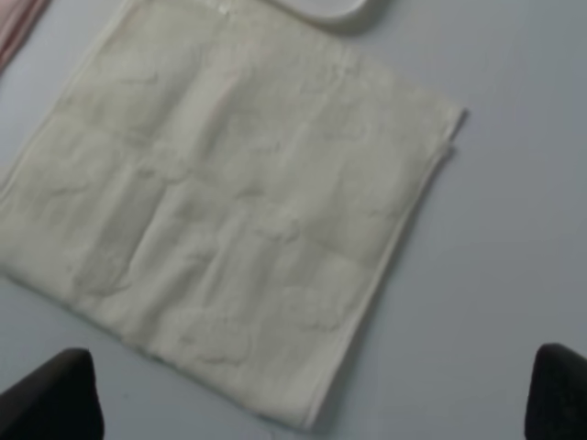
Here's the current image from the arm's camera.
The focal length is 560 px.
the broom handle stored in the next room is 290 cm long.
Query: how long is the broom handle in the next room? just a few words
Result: 290 cm
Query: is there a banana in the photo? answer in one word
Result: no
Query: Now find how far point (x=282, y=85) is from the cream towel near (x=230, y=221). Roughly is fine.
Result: 105 millimeters.
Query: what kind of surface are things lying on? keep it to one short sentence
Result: they're on a smooth, plain, light grey surface.
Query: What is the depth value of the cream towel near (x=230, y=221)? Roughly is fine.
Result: 383 millimeters.
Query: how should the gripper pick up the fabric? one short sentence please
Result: pinch it gently by an edge or corner and lift slowly so it doesn't bunch up.
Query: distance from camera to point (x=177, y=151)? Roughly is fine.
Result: 389 millimeters.
